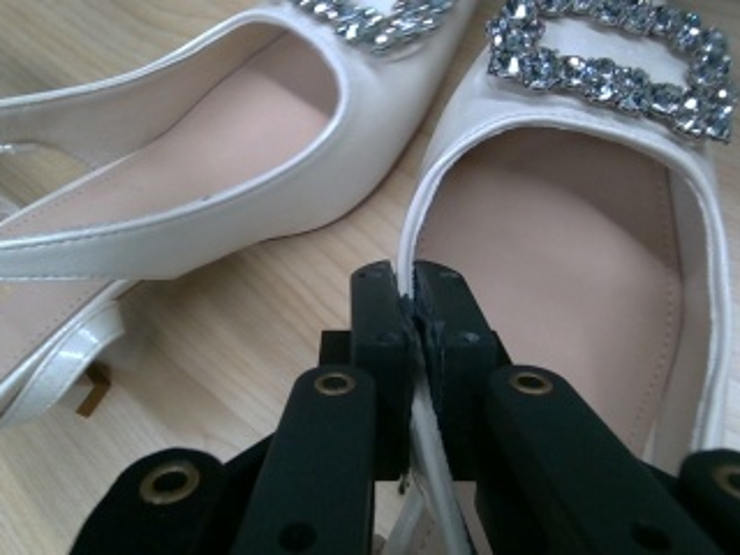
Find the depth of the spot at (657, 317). ~0.125 meters
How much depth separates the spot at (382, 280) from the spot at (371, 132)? ~0.042 meters
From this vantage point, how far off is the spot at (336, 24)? ~0.137 meters
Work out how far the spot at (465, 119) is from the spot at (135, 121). ~0.115 meters
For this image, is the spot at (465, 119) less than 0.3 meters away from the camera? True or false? True
